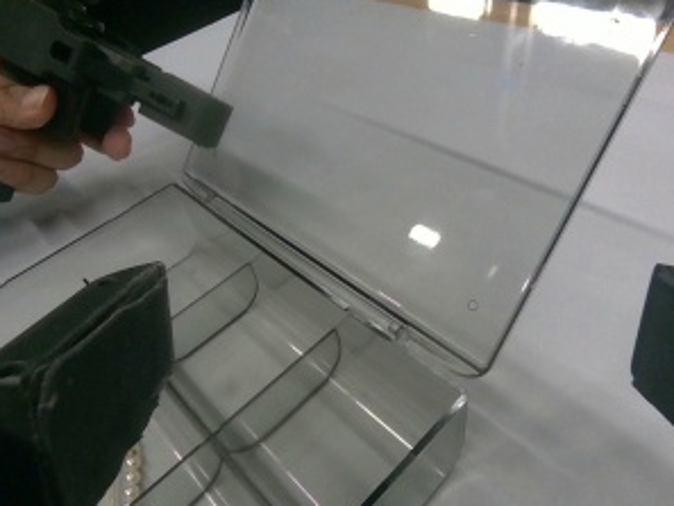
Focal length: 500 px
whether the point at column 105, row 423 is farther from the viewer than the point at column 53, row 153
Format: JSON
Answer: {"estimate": false}
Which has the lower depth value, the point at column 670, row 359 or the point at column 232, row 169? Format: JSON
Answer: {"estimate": "point at column 670, row 359"}
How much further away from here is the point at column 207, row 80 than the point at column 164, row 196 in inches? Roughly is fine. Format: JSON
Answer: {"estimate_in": 8}
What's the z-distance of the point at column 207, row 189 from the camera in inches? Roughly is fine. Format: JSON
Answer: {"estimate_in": 10}
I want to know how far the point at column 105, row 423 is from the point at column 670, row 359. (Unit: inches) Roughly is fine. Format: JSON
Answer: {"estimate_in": 3}
